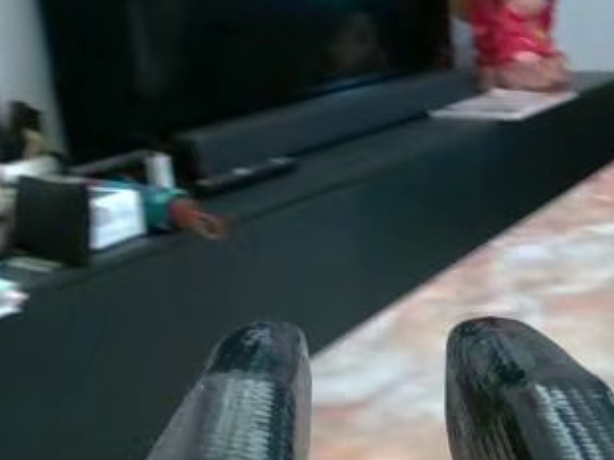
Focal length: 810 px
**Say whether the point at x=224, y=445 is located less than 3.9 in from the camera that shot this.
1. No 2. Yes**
2. Yes

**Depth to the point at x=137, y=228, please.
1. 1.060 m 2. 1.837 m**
1. 1.060 m

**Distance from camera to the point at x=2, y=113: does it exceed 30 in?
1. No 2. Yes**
2. Yes

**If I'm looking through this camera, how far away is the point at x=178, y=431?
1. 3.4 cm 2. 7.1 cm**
2. 7.1 cm

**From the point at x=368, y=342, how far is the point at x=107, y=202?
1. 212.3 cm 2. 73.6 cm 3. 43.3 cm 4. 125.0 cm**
2. 73.6 cm

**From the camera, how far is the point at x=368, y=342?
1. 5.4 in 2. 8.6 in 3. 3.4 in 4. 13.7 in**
4. 13.7 in

